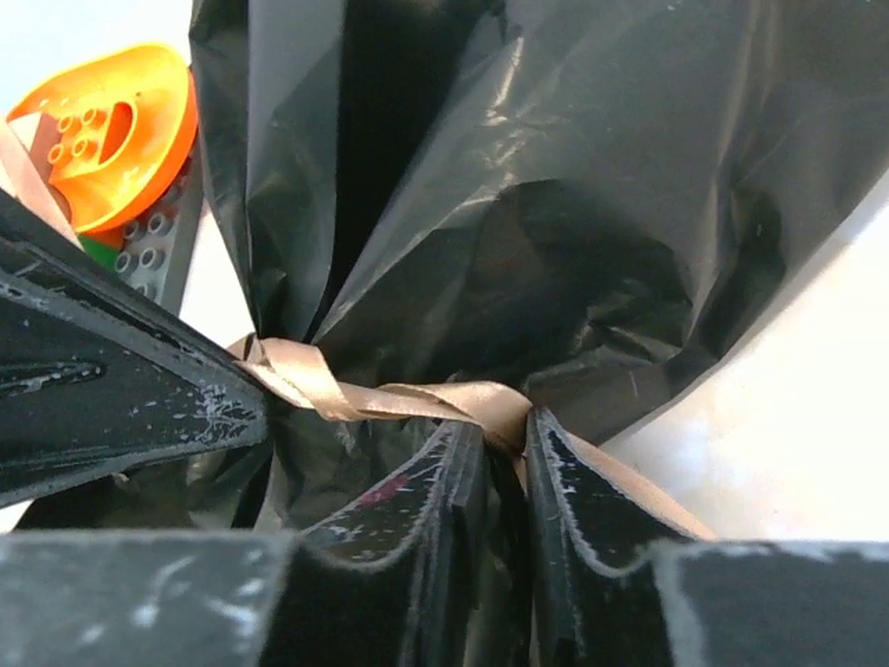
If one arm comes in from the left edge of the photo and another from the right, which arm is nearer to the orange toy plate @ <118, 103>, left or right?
left
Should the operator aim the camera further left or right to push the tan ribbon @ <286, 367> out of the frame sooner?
right
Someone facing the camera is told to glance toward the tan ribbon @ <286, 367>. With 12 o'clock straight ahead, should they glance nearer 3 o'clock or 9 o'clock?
3 o'clock
